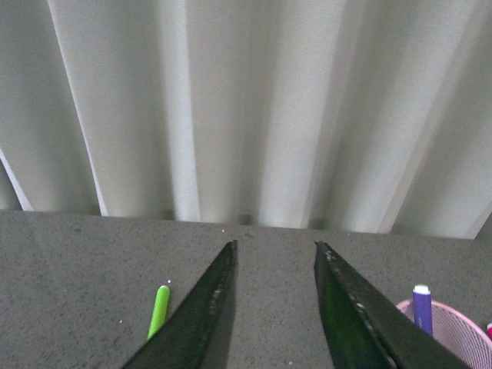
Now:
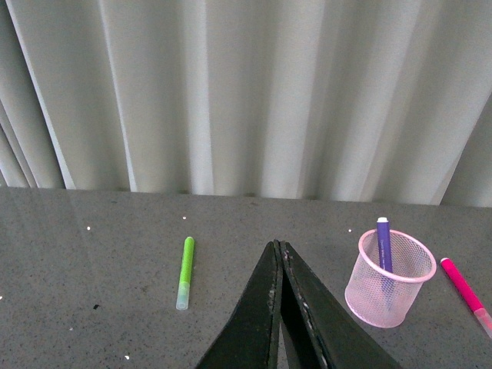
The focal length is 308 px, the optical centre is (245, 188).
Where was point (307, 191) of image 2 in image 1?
[313, 219]
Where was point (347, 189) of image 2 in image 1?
[363, 218]
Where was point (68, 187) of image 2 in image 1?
[24, 209]
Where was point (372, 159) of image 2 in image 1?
[397, 185]
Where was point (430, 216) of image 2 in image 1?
[464, 255]
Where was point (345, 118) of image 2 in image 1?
[365, 133]
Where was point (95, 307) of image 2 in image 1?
out of view
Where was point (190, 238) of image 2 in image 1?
[164, 288]
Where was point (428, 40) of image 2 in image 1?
[482, 36]
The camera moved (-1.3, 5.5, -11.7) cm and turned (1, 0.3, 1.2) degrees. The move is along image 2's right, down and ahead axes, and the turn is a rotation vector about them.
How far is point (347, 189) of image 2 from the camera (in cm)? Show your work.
In image 1: (363, 218)
Lens distortion: small
Without the rotation = (363, 218) rotated by (-1, -0.3, -1.2) degrees = (362, 221)
Parallax in y = 221 - 189 = 32 px
Pixels from centre = 221 - 188 = 33 px
Depth = (focal length * move down - pixels from centre * move ahead) / parallax = (308 * 5.5 - 33 * (-11.7)) / 32 = (1694 - (-386.1)) / 32 = 2080.1 / 32 = 65.0 cm
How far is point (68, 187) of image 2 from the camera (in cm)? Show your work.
In image 1: (24, 209)
Lens distortion: small
Without the rotation = (24, 209) rotated by (-1, -0.3, -1.2) degrees = (22, 219)
Parallax in x = 22 - 68 = -46 px
Pixels from centre = 22 - 245 = -223 px
Depth = (focal length * move right - pixels from centre * move ahead) / parallax = (308 * (-1.3) - (-223) * (-11.7)) / (-46) = (-400.4 - 2609.1) / (-46) = -3009.5 / (-46) = 65.4 cm
